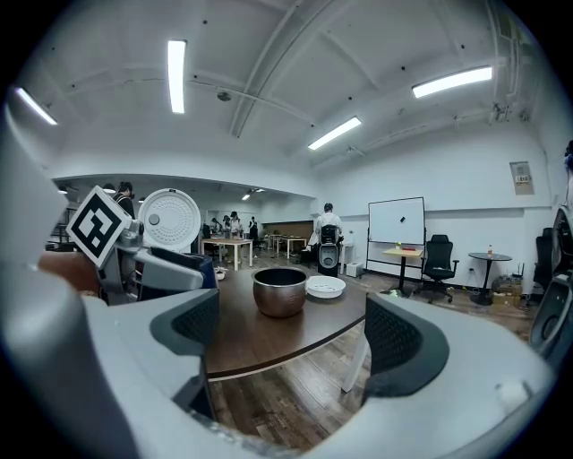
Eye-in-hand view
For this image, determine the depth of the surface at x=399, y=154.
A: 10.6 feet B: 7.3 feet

B: 7.3 feet

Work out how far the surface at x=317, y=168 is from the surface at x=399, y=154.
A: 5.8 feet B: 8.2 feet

B: 8.2 feet

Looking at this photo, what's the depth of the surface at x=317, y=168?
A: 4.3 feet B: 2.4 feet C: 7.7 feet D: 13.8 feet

D: 13.8 feet

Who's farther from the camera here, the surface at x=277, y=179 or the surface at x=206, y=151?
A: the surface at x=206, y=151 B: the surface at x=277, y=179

B: the surface at x=277, y=179

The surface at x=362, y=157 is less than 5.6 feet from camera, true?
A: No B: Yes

A: No

